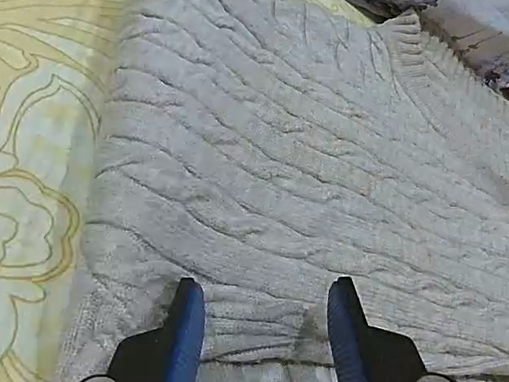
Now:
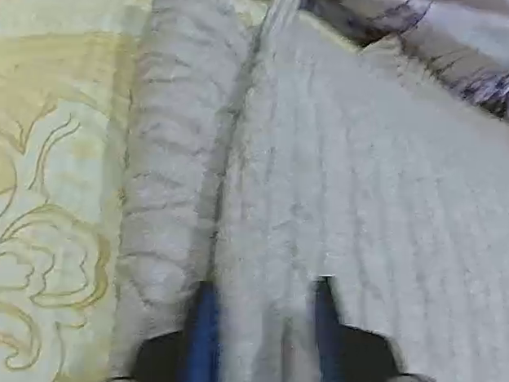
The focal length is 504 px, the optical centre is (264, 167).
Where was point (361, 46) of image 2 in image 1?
[378, 22]
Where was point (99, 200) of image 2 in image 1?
[71, 166]
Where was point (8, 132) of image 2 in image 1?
out of view
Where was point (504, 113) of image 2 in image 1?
out of view
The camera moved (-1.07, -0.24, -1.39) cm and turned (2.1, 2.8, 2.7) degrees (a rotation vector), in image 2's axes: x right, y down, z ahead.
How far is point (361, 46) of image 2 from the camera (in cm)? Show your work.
Same point in image 1: (378, 22)
Lens distortion: too large to triangulate
Estimated depth ≈ 30.0 cm
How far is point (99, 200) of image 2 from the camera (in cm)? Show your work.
Same point in image 1: (71, 166)
Lens distortion: too large to triangulate
Estimated depth ≈ 14.7 cm
